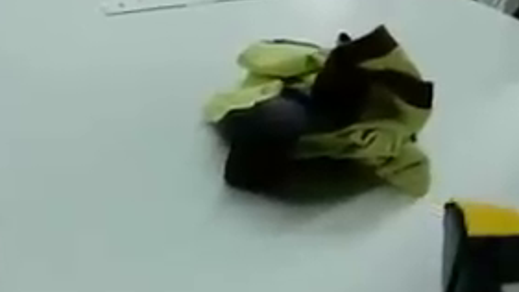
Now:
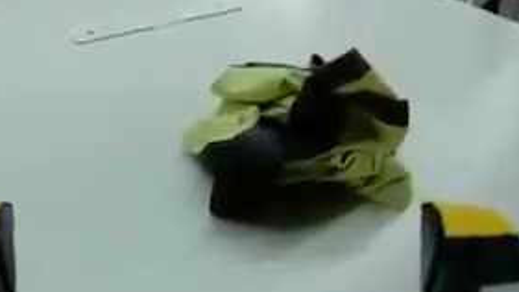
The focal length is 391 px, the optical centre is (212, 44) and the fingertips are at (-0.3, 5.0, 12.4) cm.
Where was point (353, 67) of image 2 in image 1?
[380, 43]
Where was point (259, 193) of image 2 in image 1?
[275, 165]
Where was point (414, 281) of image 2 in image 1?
[436, 280]
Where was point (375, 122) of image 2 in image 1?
[398, 102]
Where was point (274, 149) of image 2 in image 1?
[295, 120]
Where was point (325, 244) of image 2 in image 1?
[341, 222]
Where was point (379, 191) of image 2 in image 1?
[397, 174]
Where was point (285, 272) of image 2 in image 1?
[300, 247]
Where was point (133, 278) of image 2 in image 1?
[141, 241]
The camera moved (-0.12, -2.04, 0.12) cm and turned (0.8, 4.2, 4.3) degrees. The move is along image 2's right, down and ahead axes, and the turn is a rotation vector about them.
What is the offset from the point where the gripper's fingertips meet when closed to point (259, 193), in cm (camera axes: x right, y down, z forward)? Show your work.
Match in image 1: (275, 165)
Lens distortion: too large to triangulate
Depth by eye ≈ 25.4 cm
Right of the camera ≈ 3.2 cm
Down from the camera ≈ 10.2 cm
Offset = (right, down, depth) − fingertips = (3.2, 10.2, 25.4) − (-0.3, 5.0, 12.4) = (3.5, 5.2, 13.0) cm
Would the fingertips close on that exact spot? no
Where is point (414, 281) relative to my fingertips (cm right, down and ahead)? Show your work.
Match in image 1: (436, 280)
Lens distortion: too large to triangulate
Depth by eye ≈ 19.3 cm
Right of the camera ≈ 13.1 cm
Down from the camera ≈ 15.4 cm
Offset = (right, down, depth) − fingertips = (13.1, 15.4, 19.3) − (-0.3, 5.0, 12.4) = (13.4, 10.4, 6.9) cm
Would the fingertips close on that exact spot? no
